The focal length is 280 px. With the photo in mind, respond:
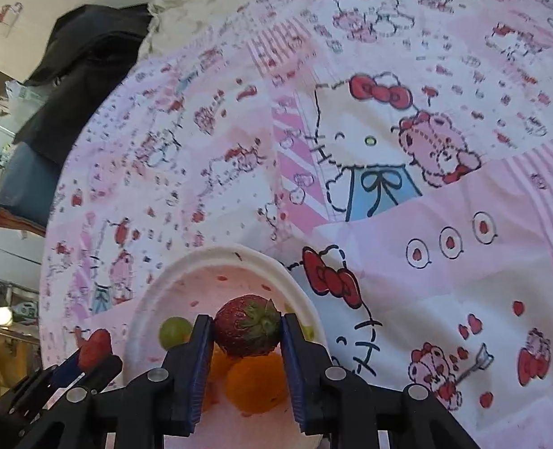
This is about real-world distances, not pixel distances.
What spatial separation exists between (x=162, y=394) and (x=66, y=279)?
1.233ft

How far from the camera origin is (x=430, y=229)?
0.143m

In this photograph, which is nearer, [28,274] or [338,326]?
[338,326]

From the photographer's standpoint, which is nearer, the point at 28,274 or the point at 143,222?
the point at 143,222

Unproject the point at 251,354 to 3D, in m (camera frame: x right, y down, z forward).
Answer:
(-0.010, 0.054, 0.106)

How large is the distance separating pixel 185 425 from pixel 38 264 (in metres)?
2.758

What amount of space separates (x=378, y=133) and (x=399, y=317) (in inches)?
4.91

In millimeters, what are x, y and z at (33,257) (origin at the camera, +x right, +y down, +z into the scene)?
(-2176, 237, 1769)

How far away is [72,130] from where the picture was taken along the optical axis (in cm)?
52.7

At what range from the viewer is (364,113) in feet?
0.641

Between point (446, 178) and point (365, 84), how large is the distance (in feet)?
0.359

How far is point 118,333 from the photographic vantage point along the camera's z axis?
247 millimetres

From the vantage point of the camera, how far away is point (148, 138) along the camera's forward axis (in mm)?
376

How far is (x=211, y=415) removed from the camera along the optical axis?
7.00 inches

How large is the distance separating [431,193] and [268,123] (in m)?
0.162

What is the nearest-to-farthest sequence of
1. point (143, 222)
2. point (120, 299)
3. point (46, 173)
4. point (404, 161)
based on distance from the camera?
point (404, 161)
point (120, 299)
point (143, 222)
point (46, 173)

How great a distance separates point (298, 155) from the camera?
212mm

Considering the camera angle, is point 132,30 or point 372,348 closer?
point 372,348

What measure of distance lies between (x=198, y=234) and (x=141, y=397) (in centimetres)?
18.8

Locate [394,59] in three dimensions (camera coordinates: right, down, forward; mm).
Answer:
(107, -148, 199)

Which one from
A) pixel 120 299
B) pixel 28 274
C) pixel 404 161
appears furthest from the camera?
pixel 28 274

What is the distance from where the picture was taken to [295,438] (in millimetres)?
132

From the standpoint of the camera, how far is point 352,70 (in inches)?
8.57
